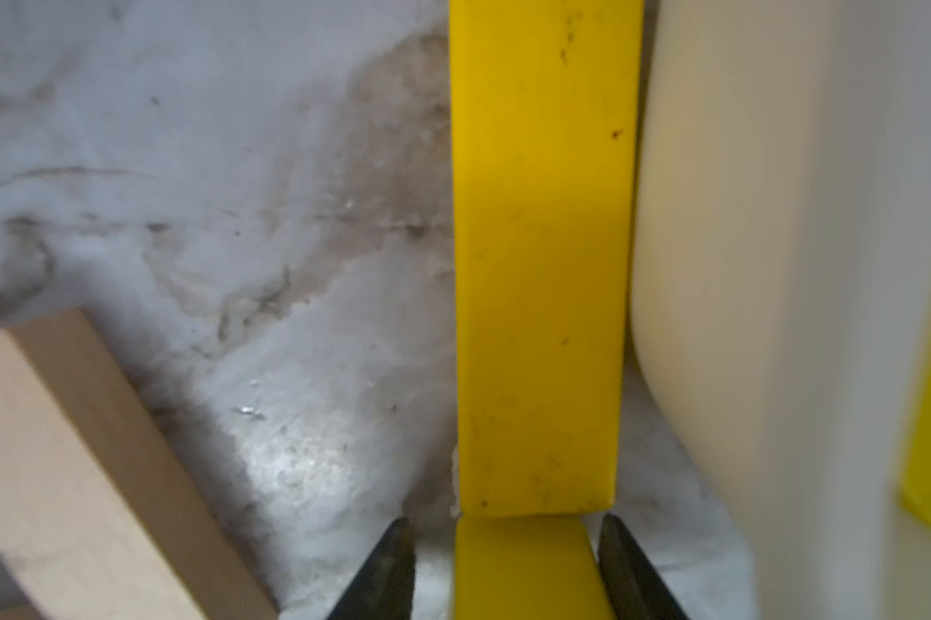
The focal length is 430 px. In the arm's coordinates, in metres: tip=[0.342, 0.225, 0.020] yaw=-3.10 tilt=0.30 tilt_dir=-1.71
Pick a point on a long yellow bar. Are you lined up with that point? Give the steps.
Long yellow bar: pixel (544, 212)
Spot straight below the gripper: (509, 531)
Offset right in the picture ≈ 0.004 m
Offset up in the picture ≈ 0.066 m
Picture right, in the arm's axes = (cos(yaw), sin(yaw)) = (cos(-3.10), sin(-3.10)) = (-0.999, -0.042)
Picture up, in the arm's axes = (-sin(yaw), cos(yaw)) = (0.042, -0.999)
Move = offset right * picture right + offset up * picture up = 0.004 * (-0.999, -0.042) + 0.066 * (0.042, -0.999) = (-0.001, -0.066) m
Target = tip + move = (0.342, 0.225) + (-0.001, -0.066) = (0.341, 0.159) m
Length of the move = sqrt((-0.001)^2 + (-0.066)^2) = 0.066 m
Lined up (within 0.02 m)? 0.066 >= 0.02, so no
